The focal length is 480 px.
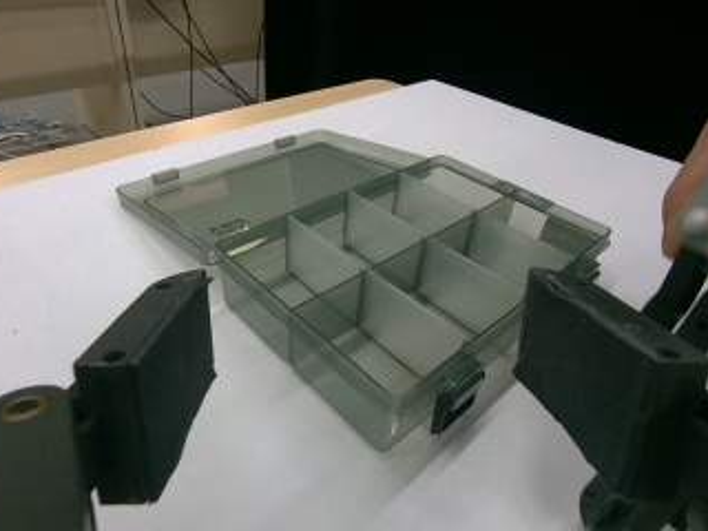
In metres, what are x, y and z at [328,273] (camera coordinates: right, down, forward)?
(-0.014, 0.004, 0.263)

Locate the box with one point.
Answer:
(392, 255)

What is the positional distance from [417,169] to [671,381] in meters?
0.287

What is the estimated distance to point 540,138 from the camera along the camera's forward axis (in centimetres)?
51.9

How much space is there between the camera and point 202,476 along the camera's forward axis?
187mm

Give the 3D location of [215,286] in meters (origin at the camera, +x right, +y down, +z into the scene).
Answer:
(-0.082, 0.012, 0.279)

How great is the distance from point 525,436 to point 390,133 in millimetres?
345

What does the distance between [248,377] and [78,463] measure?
181 millimetres

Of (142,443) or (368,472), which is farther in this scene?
(368,472)

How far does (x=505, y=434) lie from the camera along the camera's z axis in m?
0.220

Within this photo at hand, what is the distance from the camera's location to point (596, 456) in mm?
78

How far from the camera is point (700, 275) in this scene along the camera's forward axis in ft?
0.505

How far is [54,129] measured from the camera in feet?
6.234

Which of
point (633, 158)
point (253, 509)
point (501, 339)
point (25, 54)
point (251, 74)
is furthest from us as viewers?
point (251, 74)

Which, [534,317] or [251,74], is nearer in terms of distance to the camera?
[534,317]

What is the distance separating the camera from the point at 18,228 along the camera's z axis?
0.303 metres

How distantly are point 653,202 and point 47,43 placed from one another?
1604 millimetres

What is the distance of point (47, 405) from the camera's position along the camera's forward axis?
0.061 metres
